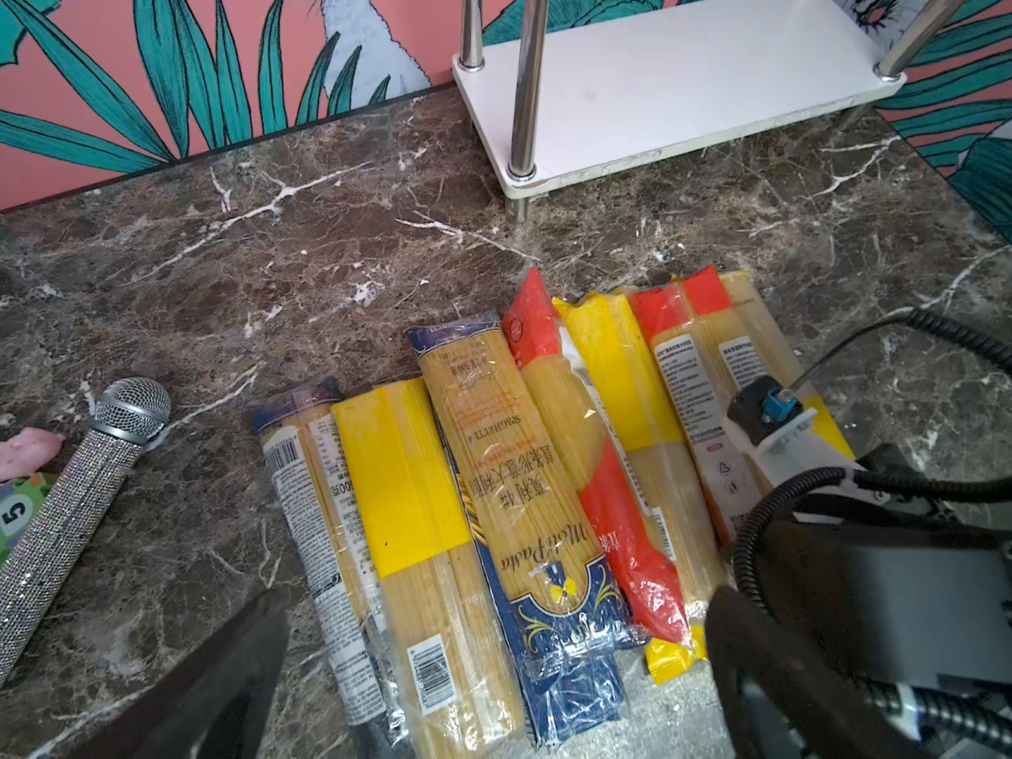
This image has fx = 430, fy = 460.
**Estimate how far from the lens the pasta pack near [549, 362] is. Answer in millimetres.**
About 363 mm.

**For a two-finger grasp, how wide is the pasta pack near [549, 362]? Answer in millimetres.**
About 46 mm.

